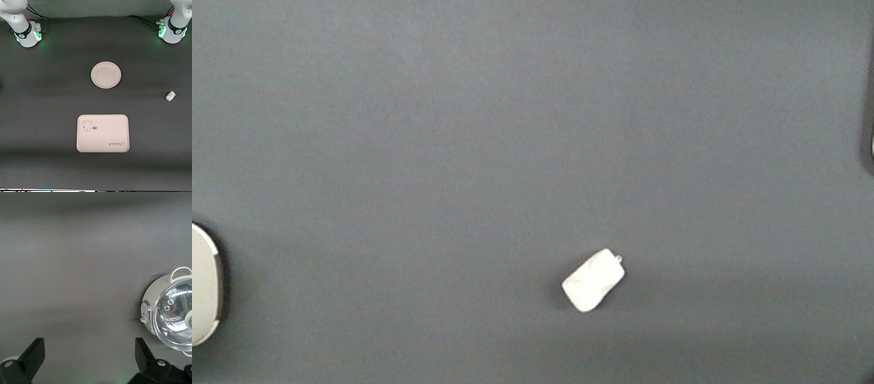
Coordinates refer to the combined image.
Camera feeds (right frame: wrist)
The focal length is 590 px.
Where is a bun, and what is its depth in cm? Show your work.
Position in the image: (596, 281)
Edges: (571, 301), (621, 257)
Span in the image = √((621 − 571)² + (301 − 257)²) = 67 px
Actual span ≈ 6.7 cm
Distance = focal length × actual span ÷ span in the image = 590 × 6.7 ÷ 67 = 59.0 cm
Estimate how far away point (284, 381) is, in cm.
62.8
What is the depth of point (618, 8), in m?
0.57
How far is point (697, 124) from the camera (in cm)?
59.1
